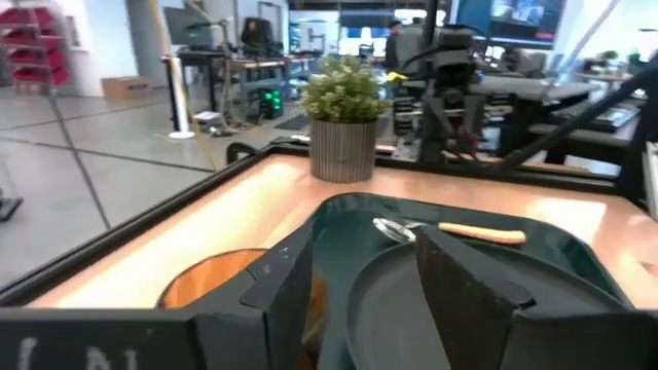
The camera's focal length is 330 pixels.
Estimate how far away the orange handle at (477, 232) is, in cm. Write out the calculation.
Real size ≈ 11.3 cm
Edge pixels: (442, 229), (525, 238)
Size in the image = √((525 − 442)² + (238 − 229)²) = 83 px
Distance = focal length × real size ÷ size in the image = 330 × 11.3 ÷ 83 = 44.9 cm
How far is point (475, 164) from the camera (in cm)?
74.6
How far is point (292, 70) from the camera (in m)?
6.00
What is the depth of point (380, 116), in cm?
63.8
